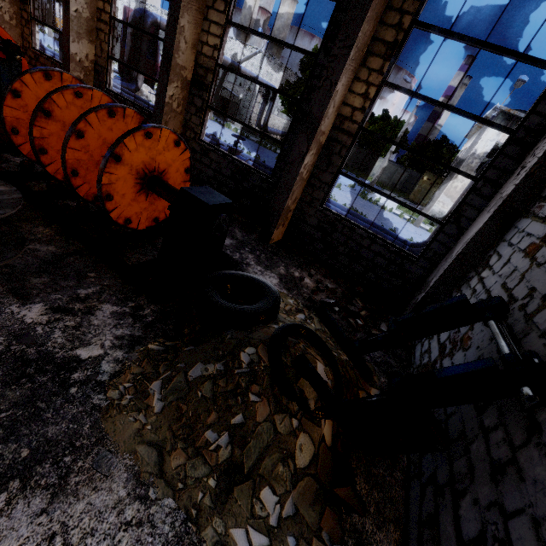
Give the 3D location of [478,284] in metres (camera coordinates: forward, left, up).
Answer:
(4.91, -3.69, -0.21)

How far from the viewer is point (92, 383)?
296 centimetres

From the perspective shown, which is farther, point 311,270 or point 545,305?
point 311,270

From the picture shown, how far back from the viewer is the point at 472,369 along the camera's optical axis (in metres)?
2.51

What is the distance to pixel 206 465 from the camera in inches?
107

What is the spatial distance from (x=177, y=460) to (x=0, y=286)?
123 inches

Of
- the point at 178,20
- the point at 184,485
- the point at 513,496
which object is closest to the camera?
the point at 513,496

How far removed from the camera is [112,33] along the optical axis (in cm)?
901

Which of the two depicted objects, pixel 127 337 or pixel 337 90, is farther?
pixel 337 90

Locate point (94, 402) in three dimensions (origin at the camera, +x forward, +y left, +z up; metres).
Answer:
(2.83, 1.85, -1.34)

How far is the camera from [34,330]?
318 cm

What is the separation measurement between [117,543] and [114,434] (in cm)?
82

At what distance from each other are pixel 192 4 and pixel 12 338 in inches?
338

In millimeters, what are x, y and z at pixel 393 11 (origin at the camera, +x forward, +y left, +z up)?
(5570, -2463, 5335)

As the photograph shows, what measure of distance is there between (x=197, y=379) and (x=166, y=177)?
3870 mm

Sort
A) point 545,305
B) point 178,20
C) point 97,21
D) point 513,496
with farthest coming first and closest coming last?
point 97,21 > point 178,20 > point 545,305 > point 513,496

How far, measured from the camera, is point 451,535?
2348 millimetres

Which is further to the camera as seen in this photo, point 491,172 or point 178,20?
point 178,20

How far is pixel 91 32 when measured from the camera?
9.12 metres

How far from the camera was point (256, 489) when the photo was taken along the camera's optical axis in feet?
8.80

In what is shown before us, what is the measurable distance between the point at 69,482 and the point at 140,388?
929mm

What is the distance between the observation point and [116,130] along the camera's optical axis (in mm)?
4875

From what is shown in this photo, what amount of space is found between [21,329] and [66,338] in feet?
1.49
